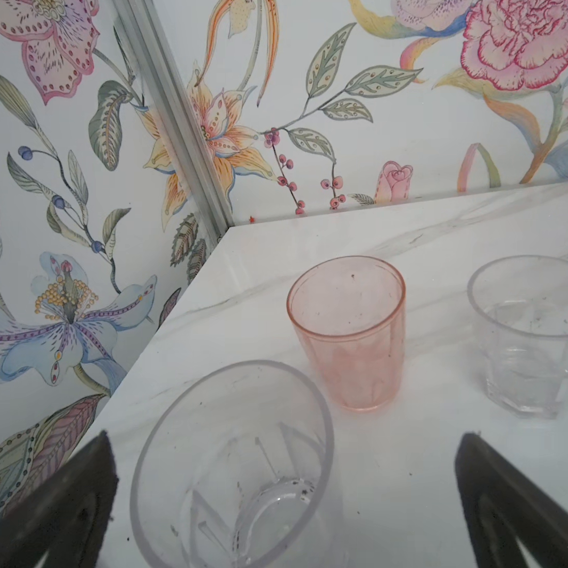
[request] pointing line of jaws within 3.4 centimeters of the cup seen at (x=365, y=338)
(1) No (2) Yes
[reply] 1
[request] How much does the wrist need to advance for the fingertips to be even with the cup seen at (x=365, y=338)?
(1) 3.4 centimeters (2) 2.1 centimeters (3) 8.8 centimeters (4) 5.5 centimeters
[reply] 3
